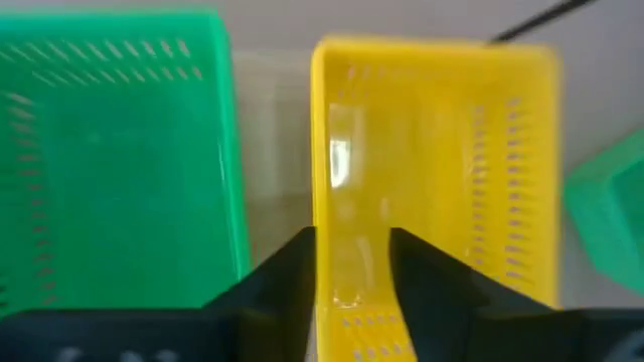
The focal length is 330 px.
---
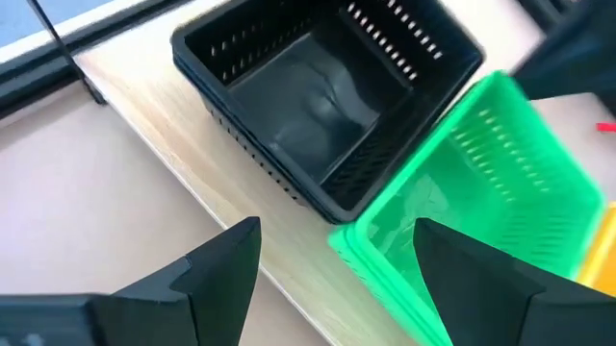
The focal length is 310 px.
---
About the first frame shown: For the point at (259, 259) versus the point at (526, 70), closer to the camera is the point at (526, 70).
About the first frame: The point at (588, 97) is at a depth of 27.3 centimetres.
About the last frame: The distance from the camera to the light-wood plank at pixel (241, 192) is 19.1 centimetres.
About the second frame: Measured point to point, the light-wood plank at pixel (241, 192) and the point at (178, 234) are 6.1 centimetres apart.
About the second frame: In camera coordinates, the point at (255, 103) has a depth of 20.9 centimetres.
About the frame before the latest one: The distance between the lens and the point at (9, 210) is 15.3 centimetres.
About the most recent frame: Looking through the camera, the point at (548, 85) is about 19.0 centimetres away.
